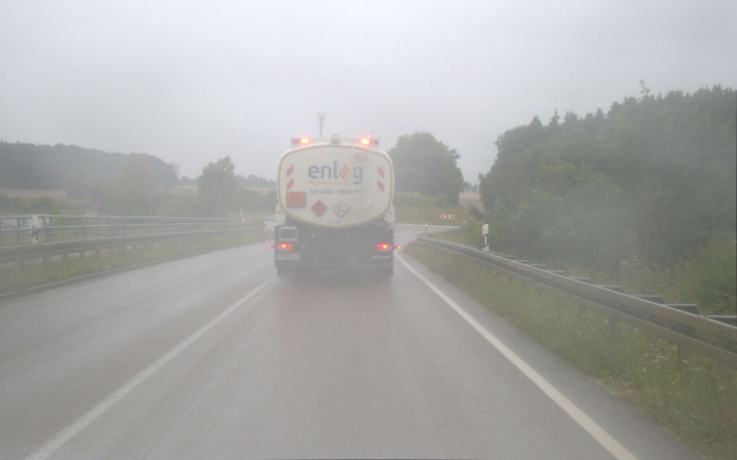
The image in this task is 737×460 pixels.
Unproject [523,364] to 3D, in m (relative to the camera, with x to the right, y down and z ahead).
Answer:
(1.60, 1.40, 13.32)

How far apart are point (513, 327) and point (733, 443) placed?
8.74 metres

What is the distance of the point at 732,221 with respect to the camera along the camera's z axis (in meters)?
34.2

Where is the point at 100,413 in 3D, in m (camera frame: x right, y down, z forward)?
(-1.95, 1.38, 9.69)

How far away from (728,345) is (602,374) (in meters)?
3.43

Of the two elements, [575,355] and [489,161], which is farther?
[489,161]

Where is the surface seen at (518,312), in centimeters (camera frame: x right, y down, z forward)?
(227, 130, 1957)

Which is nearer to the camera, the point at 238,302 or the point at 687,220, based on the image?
the point at 238,302

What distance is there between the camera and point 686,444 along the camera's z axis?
889 centimetres

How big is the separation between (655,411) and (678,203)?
2204cm

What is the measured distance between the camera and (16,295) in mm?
21983

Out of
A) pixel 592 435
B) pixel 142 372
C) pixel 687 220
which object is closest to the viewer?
pixel 592 435

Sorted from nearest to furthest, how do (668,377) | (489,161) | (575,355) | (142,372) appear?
(668,377) → (142,372) → (575,355) → (489,161)

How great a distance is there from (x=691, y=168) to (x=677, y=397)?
22.6 m

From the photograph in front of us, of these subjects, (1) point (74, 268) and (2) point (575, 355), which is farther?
(1) point (74, 268)

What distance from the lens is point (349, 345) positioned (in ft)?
86.0

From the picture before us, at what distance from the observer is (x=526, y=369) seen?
12677mm

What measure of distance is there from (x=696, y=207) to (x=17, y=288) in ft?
56.8

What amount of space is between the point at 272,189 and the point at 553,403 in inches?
641

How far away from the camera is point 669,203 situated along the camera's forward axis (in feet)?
103

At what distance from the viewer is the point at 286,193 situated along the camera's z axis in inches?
1032

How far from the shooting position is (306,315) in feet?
86.2

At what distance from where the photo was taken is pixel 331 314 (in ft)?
86.4
